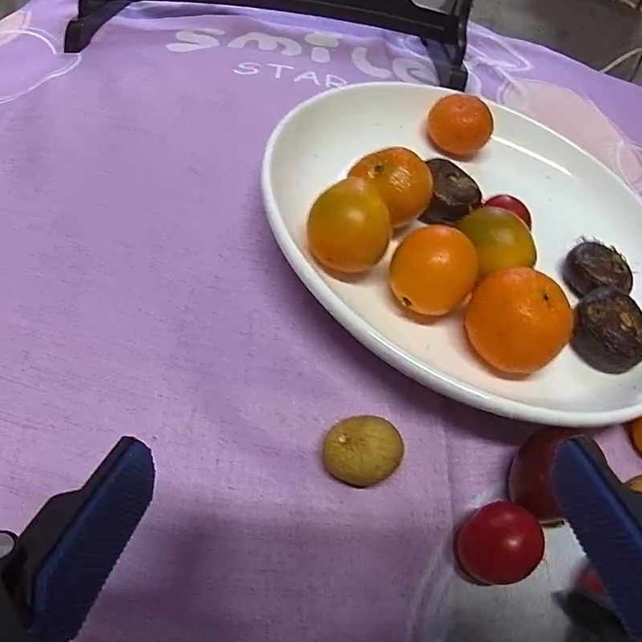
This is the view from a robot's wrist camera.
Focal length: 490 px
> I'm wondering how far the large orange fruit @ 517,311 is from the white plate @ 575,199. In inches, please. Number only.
7
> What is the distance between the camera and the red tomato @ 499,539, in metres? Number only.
0.14
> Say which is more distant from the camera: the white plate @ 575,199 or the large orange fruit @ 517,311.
white plate
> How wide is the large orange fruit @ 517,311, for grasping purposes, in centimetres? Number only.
4
